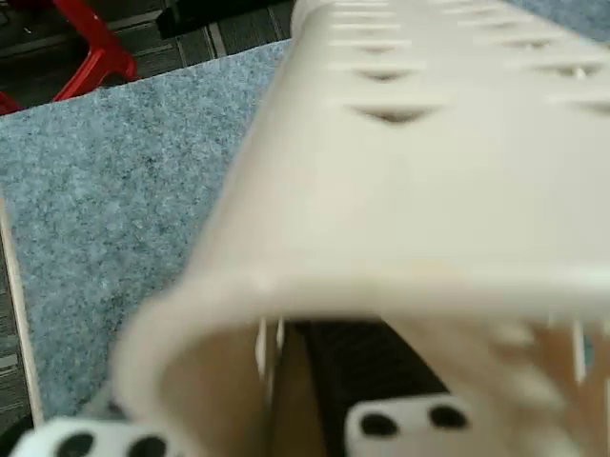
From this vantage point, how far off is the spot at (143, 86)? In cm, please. About 23 cm
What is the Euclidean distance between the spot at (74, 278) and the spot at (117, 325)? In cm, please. About 3 cm
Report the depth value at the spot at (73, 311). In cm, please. About 22 cm
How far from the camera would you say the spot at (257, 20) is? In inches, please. About 40 in
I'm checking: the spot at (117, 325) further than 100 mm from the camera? Yes
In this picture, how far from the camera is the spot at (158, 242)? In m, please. About 0.22 m
